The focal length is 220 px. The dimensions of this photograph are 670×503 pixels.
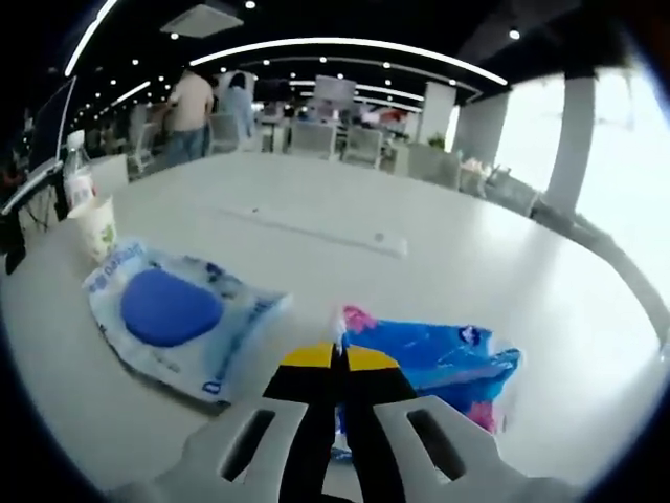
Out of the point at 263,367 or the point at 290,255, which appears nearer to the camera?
the point at 263,367

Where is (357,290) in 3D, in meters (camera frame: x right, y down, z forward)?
(0.018, 0.042, 0.213)

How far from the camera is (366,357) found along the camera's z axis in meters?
0.089

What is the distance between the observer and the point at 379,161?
8.652 ft

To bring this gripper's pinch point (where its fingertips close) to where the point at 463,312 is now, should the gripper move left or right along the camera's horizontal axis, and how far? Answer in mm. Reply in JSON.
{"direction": "right", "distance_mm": 119}

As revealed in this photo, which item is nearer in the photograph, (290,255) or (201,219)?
(290,255)

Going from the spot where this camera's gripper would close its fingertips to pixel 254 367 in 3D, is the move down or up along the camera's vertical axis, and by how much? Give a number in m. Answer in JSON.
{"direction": "down", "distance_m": 0.026}

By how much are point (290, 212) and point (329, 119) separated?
2.940m

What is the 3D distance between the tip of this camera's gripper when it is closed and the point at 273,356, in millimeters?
62

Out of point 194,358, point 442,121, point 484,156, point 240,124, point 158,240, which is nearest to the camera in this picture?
point 194,358

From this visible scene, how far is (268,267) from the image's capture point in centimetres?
22.2

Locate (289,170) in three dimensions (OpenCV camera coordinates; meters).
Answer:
(-0.144, -0.224, 0.608)

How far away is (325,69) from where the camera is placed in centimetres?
433.4

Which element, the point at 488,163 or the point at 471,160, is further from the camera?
the point at 488,163

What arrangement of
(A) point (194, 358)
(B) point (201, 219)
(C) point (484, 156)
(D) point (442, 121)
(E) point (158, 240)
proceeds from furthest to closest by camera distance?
1. (D) point (442, 121)
2. (C) point (484, 156)
3. (B) point (201, 219)
4. (E) point (158, 240)
5. (A) point (194, 358)

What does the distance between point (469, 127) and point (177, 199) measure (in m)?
5.834

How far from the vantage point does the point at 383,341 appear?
0.125 meters

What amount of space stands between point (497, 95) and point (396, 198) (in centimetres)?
481.4

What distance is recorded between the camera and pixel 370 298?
0.678 ft

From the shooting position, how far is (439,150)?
1.422 meters

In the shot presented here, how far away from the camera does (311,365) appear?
0.084m

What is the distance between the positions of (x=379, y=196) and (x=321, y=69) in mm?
5859

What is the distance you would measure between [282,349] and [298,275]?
0.089 metres

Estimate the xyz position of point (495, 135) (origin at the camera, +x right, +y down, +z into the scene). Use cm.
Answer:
(297.1, -212.1, 305.0)

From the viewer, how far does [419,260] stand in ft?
0.914

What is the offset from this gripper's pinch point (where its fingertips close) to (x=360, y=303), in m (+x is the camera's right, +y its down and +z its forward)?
(0.008, -0.004, 0.071)

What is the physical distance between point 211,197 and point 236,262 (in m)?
0.227
